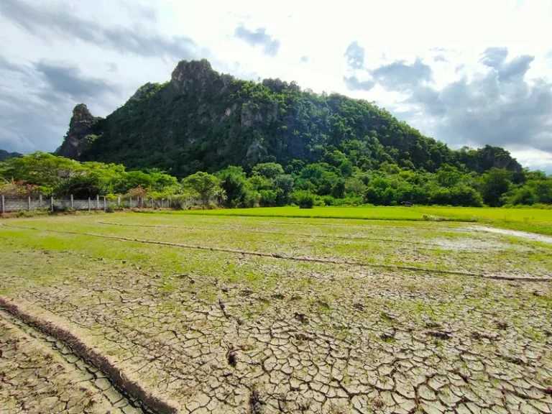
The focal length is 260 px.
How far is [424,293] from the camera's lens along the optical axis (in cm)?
536

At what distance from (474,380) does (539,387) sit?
2.06 feet

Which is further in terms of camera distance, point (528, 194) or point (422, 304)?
point (528, 194)

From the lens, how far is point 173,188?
157 ft

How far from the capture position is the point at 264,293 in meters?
5.22

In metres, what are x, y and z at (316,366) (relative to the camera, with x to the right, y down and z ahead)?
(0.47, 1.86, 3.01)

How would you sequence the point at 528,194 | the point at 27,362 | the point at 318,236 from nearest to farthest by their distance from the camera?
1. the point at 27,362
2. the point at 318,236
3. the point at 528,194

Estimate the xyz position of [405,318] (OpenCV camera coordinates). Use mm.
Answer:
(2103, 1812, 4199)

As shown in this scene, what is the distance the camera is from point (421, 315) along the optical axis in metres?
4.31

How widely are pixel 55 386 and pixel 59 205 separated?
116 feet

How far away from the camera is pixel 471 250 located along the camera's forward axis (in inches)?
401

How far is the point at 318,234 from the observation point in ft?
47.7

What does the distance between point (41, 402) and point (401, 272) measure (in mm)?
7193

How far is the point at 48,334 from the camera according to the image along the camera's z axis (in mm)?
3674

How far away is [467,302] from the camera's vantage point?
490 cm

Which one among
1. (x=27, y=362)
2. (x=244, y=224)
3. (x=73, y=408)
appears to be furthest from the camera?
(x=244, y=224)

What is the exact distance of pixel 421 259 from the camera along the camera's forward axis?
8.50m

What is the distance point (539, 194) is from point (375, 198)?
1374 inches

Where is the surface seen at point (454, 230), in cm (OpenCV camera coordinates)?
(1202, 157, 1744)

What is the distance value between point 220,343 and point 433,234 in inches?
592

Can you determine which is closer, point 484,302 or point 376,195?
point 484,302

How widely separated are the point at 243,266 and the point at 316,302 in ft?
10.1

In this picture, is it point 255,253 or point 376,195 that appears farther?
point 376,195
